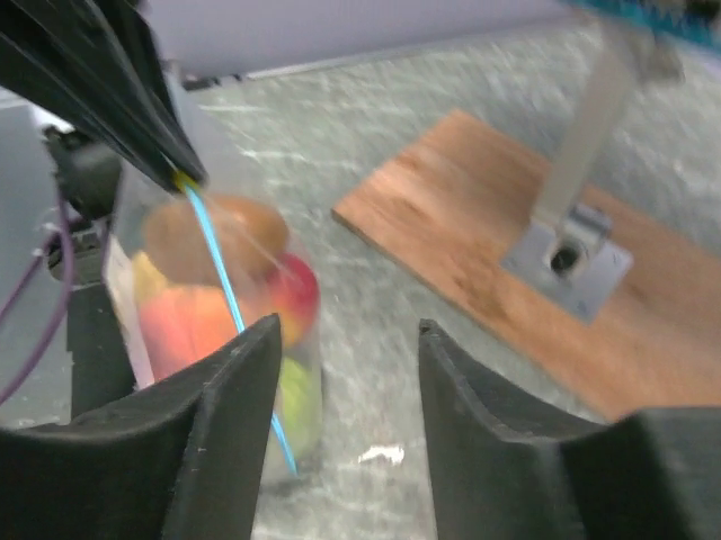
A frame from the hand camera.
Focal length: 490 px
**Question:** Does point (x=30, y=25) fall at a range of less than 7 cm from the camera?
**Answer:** Nope

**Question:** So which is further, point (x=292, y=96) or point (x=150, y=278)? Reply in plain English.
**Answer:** I'd go with point (x=292, y=96).

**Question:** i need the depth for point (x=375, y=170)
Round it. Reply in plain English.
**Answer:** Approximately 57 cm.

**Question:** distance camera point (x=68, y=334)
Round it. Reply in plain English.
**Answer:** The depth is 45 cm.

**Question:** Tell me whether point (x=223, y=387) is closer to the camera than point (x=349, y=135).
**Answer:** Yep

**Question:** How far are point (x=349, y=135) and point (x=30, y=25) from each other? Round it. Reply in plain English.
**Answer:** That's roughly 45 cm.

